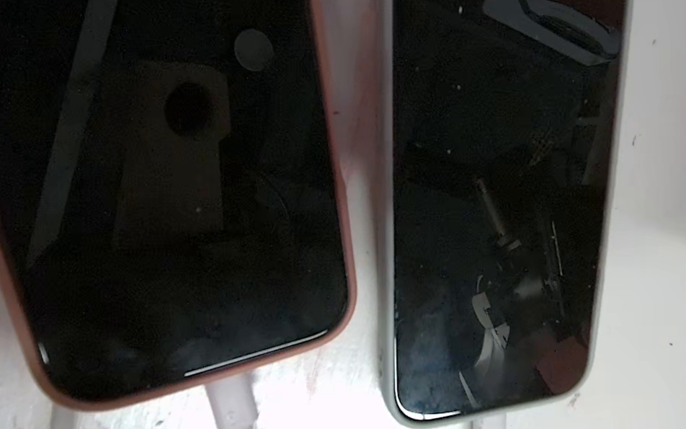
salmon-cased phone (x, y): (125, 81)
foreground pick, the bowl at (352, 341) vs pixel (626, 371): Not found
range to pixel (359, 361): 148 mm
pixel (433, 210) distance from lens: 136 mm
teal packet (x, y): No teal packet visible
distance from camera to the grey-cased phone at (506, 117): 136 mm
